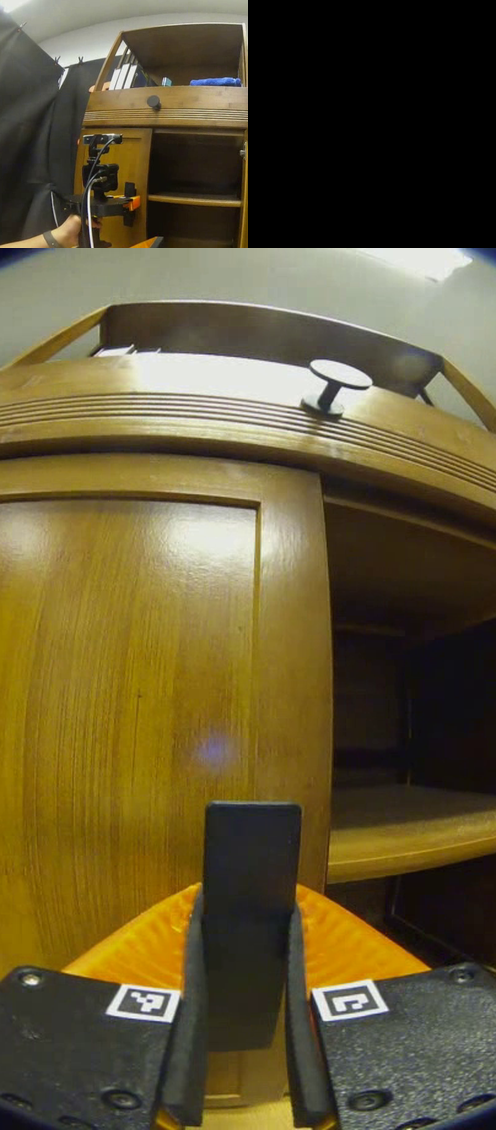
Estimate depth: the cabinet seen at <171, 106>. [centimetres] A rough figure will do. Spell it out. Sixty-one centimetres
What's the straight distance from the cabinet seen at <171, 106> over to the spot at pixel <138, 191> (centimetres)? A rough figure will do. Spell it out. Thirty-two centimetres
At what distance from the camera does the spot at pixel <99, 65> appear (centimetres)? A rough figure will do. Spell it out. One hundred forty-seven centimetres
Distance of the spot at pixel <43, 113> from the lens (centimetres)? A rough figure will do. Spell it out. One hundred thirty centimetres
